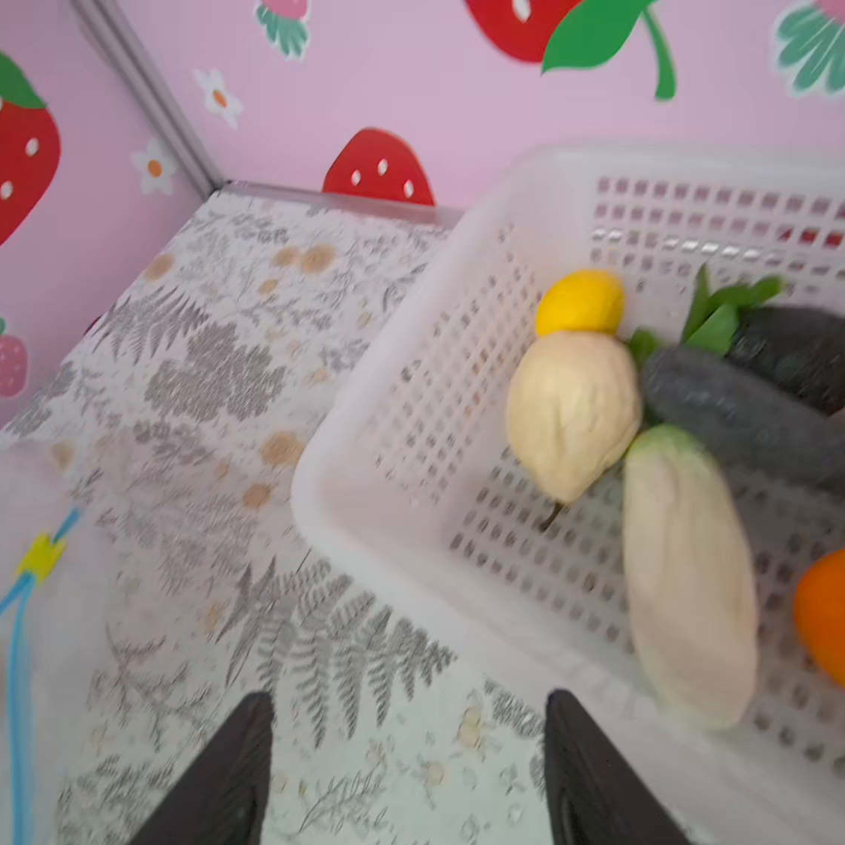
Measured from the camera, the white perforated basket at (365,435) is 25 centimeters away.
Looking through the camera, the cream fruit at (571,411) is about 25 centimeters away.
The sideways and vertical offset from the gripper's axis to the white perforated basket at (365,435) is 2 centimeters left and 3 centimeters down.
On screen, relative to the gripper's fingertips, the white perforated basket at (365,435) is higher.
